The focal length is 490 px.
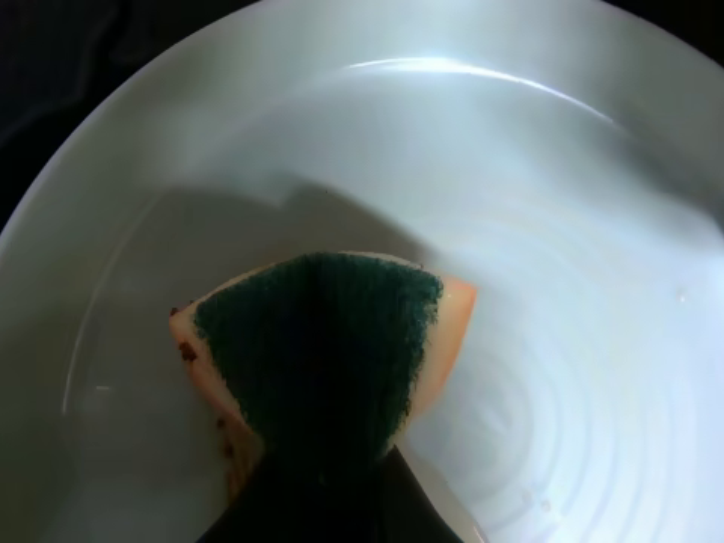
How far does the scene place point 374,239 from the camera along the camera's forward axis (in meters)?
0.112

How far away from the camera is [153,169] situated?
0.101m

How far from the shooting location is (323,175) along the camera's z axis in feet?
0.365

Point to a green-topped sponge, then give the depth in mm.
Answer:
(319, 355), 78 mm

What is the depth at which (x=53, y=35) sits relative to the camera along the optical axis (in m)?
0.108

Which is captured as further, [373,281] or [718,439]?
[718,439]

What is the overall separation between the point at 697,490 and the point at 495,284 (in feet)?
0.213

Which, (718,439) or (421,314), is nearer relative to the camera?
(421,314)

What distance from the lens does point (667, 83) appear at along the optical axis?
11.9cm

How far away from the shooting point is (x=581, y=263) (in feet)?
0.391

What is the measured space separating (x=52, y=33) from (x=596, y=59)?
127mm

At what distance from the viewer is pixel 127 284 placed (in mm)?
100

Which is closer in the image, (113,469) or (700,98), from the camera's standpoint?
(113,469)

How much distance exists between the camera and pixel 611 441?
0.114m

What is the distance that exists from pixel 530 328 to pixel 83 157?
0.334 ft

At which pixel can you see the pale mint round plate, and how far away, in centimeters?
[598, 347], 11.6 centimeters

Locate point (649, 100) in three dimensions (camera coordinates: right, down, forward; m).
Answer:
(0.068, -0.041, 0.120)

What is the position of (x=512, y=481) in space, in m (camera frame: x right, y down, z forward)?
(0.033, 0.046, 0.109)

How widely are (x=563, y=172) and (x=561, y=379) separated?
0.049 m
